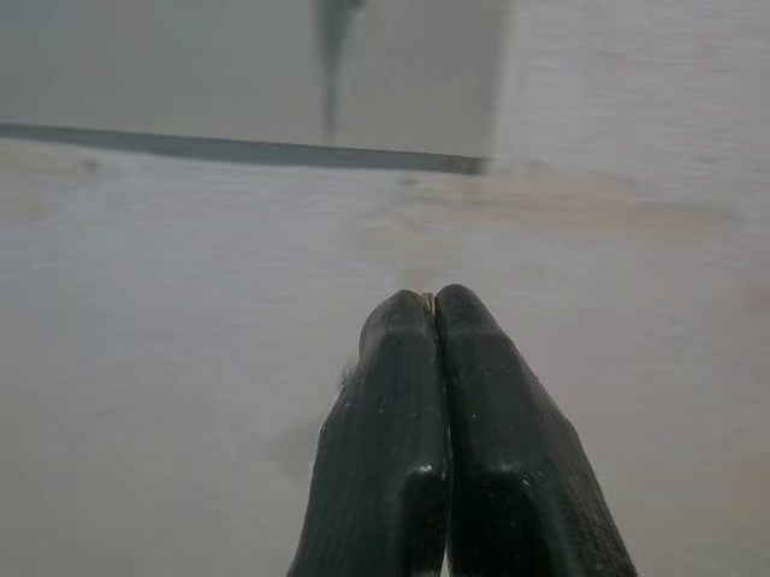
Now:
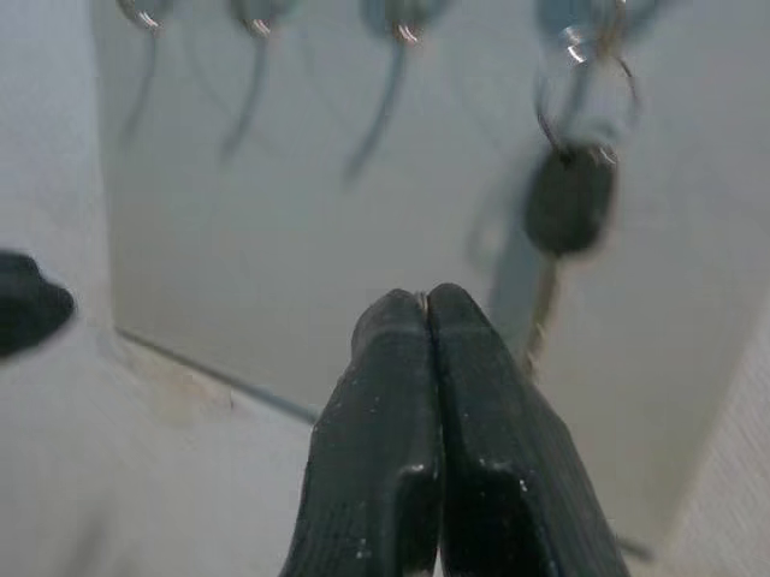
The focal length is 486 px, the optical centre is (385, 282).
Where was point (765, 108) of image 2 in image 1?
out of view
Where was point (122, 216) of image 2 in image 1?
out of view
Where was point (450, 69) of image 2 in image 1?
out of view
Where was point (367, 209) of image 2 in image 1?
out of view
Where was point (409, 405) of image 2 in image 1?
on the gripper
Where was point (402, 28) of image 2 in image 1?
out of view
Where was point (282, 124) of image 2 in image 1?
out of view
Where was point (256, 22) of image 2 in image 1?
out of view
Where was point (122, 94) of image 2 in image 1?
out of view
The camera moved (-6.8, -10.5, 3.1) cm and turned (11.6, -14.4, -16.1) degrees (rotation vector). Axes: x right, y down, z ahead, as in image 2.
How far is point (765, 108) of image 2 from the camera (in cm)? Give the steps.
Match in image 1: out of view, so can't triangulate
Depth by eye: about 12.9 cm
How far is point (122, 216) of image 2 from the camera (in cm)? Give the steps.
Match in image 1: out of view, so can't triangulate
Depth by eye: about 26.4 cm
